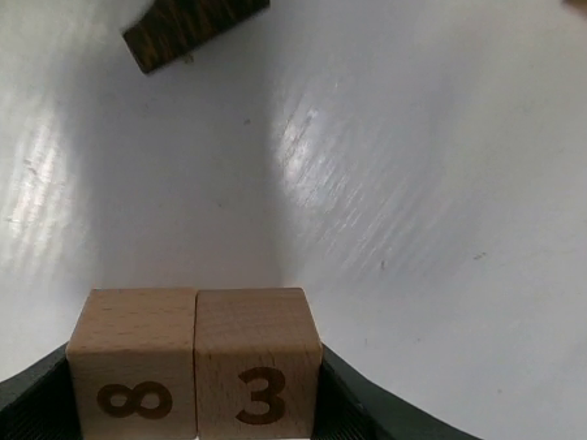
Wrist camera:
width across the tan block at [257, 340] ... 2.9 cm
